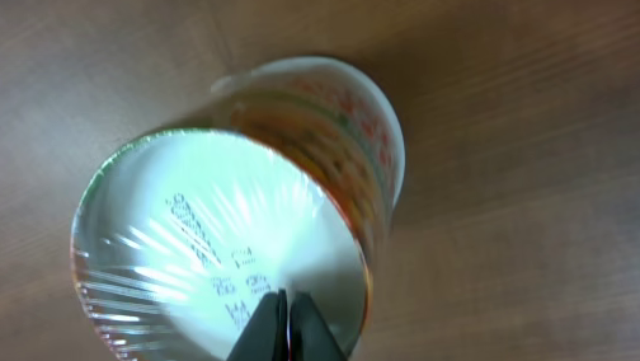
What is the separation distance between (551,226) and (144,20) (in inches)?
8.04

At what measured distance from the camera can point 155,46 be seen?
0.189m

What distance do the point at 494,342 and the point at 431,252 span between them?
5.1cm

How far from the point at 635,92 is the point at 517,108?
41 millimetres

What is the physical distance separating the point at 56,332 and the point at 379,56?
0.794 feet

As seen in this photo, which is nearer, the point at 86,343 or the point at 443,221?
the point at 443,221

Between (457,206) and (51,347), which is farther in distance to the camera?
(51,347)

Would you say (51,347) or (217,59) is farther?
(51,347)

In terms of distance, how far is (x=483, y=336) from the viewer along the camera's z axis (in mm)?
196

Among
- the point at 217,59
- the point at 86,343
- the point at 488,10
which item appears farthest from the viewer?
the point at 86,343

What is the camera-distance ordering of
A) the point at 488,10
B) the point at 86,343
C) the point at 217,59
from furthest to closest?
the point at 86,343, the point at 217,59, the point at 488,10

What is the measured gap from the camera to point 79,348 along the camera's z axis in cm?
23.9

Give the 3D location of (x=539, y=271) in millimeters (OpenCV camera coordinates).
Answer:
(94, 39, 185)

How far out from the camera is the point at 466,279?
191 millimetres

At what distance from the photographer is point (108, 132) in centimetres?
20.3

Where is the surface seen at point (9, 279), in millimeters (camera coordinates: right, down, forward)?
(-188, 60, 237)

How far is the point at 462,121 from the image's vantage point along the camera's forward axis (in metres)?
0.176

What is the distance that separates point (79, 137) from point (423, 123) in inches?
6.82

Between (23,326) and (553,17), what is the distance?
32.3 centimetres

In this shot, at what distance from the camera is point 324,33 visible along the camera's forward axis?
0.176 m

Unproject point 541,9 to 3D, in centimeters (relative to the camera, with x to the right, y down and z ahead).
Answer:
(8.5, -6.6, 16.1)

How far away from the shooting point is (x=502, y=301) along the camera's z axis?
0.627ft

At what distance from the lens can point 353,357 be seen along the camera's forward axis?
0.210m
